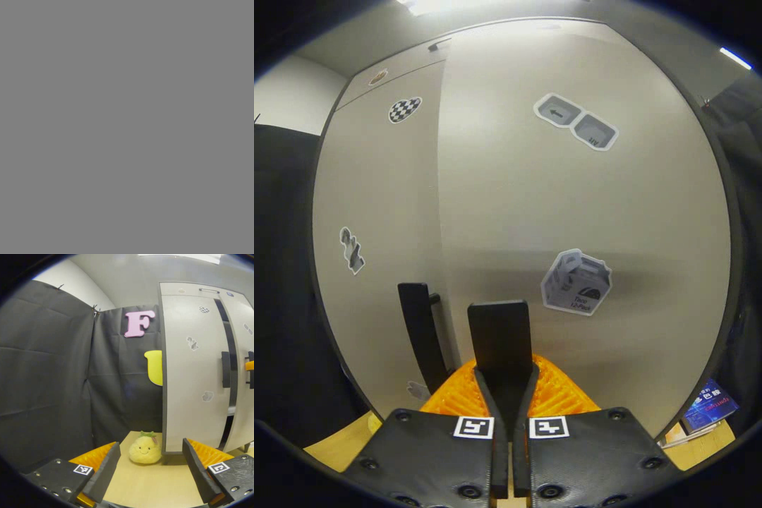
**Question:** Along the viewing direction, how far away is the pale grey double-door shoe cabinet seen at column 194, row 370? Roughly is fine.
**Answer:** 38 centimeters

**Question:** Along the viewing direction, how far away is the spot at column 124, row 428? Roughly is fine.
**Answer:** 101 centimeters

**Question:** Along the viewing direction, how far away is the yellow plush toy seen at column 145, row 448? Roughly is fine.
**Answer:** 52 centimeters

